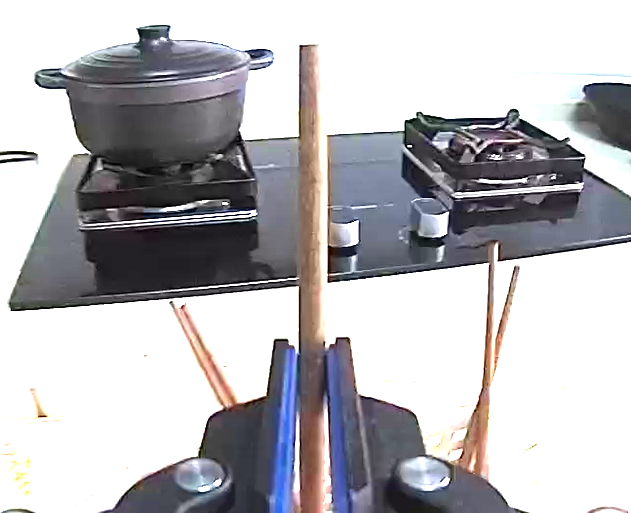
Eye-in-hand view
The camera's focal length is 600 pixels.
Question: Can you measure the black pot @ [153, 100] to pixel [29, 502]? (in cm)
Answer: 42 centimeters

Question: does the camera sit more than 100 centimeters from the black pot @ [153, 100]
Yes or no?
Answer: No

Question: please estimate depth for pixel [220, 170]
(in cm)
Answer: 71 centimeters

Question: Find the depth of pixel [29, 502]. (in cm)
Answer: 44 centimeters

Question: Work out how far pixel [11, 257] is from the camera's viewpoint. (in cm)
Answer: 62 centimeters

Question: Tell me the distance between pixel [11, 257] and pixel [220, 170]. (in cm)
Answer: 27 centimeters

